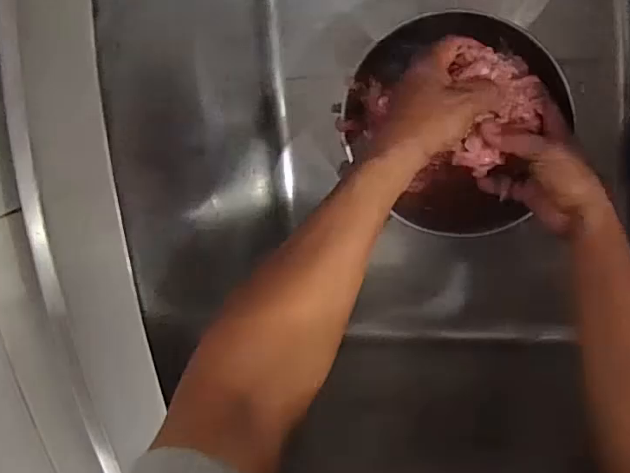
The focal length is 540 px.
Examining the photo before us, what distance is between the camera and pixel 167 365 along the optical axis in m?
0.387

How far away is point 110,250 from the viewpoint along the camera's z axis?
35.5 centimetres

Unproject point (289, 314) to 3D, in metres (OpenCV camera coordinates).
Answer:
(-0.017, 0.051, 0.345)

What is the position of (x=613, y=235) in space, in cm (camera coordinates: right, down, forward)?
(21.0, -0.8, 33.9)

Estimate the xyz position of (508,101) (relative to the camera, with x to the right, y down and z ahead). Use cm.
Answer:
(15.8, -11.9, 42.1)

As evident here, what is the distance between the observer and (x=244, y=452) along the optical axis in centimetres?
30.1

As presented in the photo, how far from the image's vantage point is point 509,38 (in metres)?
0.461

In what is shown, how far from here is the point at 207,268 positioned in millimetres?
441

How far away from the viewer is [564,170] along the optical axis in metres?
0.362

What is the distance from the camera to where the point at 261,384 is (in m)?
0.319

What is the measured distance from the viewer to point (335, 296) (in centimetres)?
36.6

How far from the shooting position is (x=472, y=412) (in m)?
0.502
